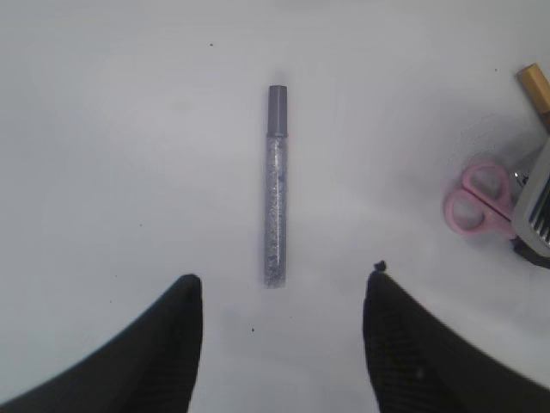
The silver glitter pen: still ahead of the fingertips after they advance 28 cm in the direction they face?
no
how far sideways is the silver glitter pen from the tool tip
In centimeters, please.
left by 0.3 cm
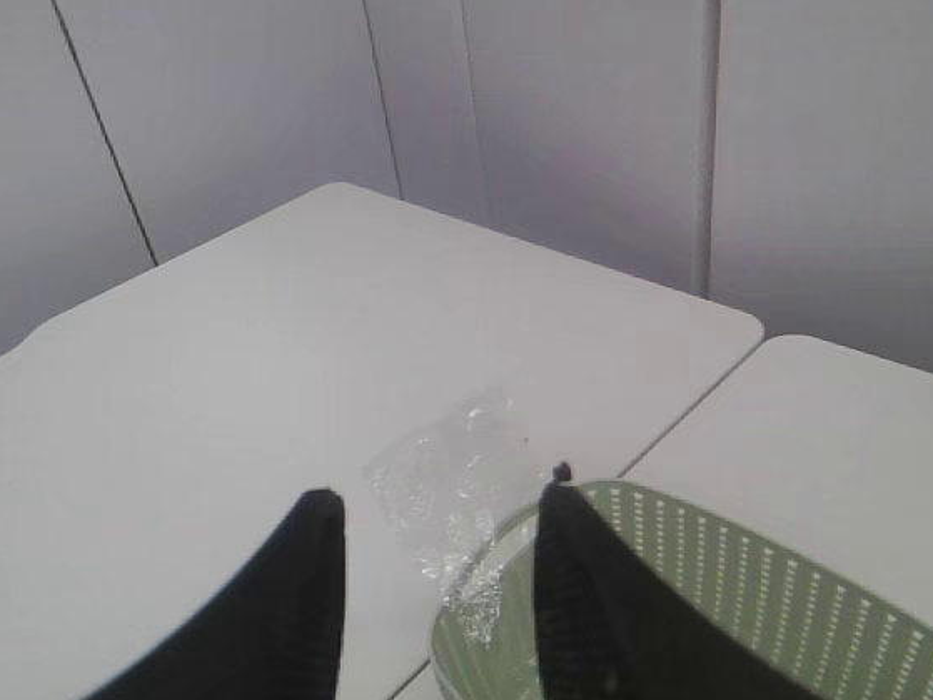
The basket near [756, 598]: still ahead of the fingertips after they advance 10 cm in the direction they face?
yes
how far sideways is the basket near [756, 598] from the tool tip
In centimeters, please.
right by 15.8 cm
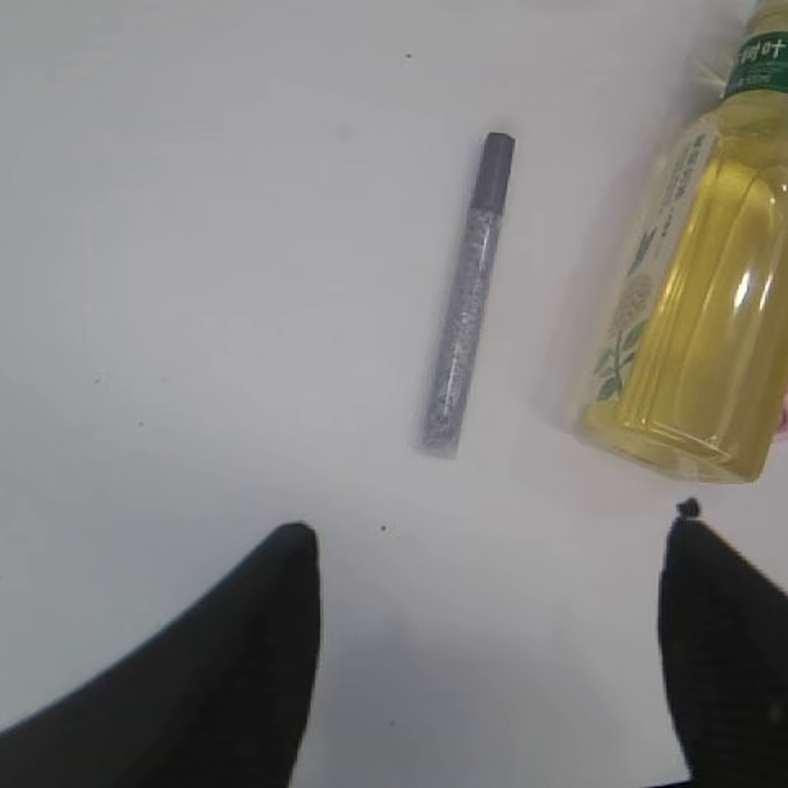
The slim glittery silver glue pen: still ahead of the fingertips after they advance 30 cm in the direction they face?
no
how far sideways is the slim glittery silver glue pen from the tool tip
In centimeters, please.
left by 0.7 cm
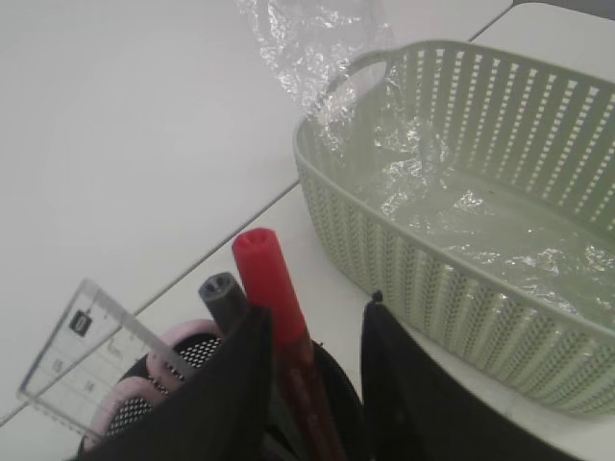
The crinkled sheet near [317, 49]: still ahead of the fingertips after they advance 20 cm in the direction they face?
no
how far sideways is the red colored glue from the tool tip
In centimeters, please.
left by 1.1 cm
